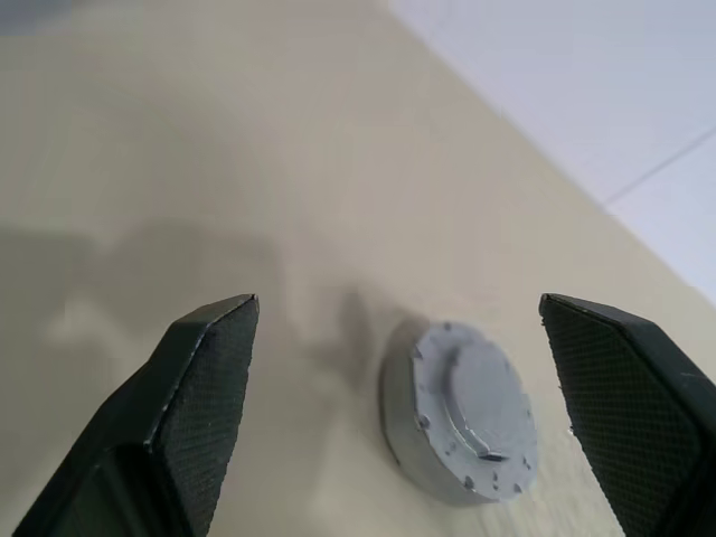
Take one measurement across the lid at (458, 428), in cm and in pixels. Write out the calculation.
Physical size: about 8.4 cm
Opposite edges: (447, 322), (467, 505)
Size in pixels = sqrt((467 - 447)^2 + (505 - 322)^2) = 184 px
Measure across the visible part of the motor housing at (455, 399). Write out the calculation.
Physical size: about 8.4 cm
Opposite edges: (448, 322), (465, 505)
Size in pixels = sqrt((465 - 448)^2 + (505 - 322)^2) = 184 px
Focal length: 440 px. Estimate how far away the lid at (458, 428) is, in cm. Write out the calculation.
Distance from the camera = focal length * physical size / size in pixels = 440 * 8.4 / 184 = 20.1 cm
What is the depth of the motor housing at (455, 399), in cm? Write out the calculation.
Distance from the camera = focal length * physical size / size in pixels = 440 * 8.4 / 184 = 20.1 cm
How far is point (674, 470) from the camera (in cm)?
6.1
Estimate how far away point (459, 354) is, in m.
0.211
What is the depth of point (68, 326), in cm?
15.3
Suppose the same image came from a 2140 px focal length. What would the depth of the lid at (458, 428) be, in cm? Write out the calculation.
Distance from the camera = focal length * physical size / size in pixels = 2140 * 8.4 / 184 = 97.7 cm
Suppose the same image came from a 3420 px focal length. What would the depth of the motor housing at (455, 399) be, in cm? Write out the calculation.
Distance from the camera = focal length * physical size / size in pixels = 3420 * 8.4 / 184 = 156.1 cm
